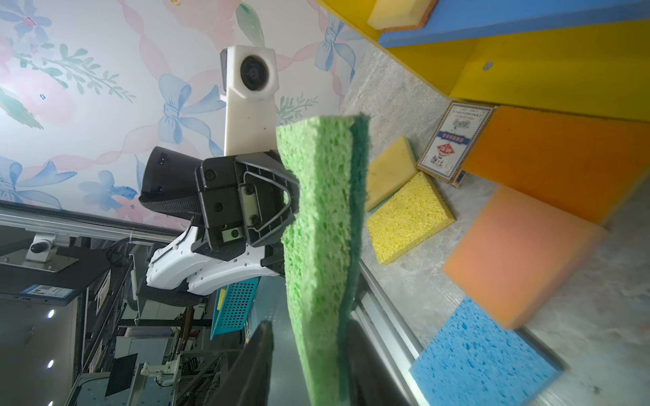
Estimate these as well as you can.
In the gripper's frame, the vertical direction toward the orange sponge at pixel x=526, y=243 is down.
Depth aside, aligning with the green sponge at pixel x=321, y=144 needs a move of 5 millimeters right and 70 millimeters up.
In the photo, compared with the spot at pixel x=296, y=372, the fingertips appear higher.
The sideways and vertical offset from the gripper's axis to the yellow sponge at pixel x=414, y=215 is 148 millimeters right and 65 millimeters down.
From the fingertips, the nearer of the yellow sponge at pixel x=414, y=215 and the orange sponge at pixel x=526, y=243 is the orange sponge.
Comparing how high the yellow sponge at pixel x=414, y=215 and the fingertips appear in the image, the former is higher.
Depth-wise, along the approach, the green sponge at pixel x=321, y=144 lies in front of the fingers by 11 millimeters.
